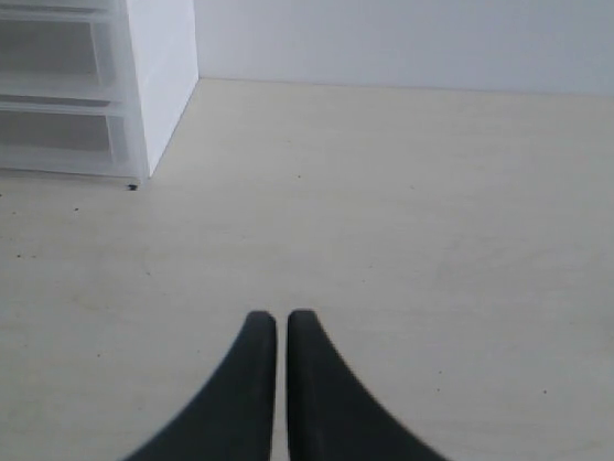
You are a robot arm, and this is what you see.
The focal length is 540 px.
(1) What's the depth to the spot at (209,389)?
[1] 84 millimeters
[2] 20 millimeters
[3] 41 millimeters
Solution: [1]
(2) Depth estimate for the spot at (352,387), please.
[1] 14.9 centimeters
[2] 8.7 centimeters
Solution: [2]
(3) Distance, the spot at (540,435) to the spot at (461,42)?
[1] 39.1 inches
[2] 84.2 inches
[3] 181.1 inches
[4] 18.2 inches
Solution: [4]
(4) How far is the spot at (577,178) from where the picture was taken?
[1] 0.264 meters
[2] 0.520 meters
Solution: [2]
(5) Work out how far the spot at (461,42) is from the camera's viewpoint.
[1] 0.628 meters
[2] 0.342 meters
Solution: [1]
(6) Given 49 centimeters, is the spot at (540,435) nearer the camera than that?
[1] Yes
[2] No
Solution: [1]
